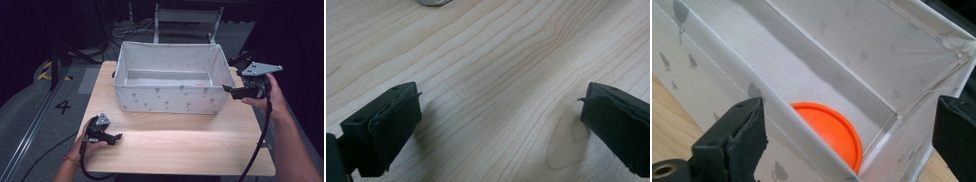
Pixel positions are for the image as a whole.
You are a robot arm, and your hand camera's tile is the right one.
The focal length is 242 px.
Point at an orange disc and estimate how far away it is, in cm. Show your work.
Position in the image: (831, 131)
Endpoints: (809, 102), (862, 157)
Size in pixels = sqrt((862 - 809)^2 + (157 - 102)^2) = 76 px
True size: about 12.2 cm
Distance from the camera = focal length * true size / size in pixels = 242 * 12.2 / 76 = 38.8 cm
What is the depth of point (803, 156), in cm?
17.1
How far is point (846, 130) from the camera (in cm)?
38.8
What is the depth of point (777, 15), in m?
0.51
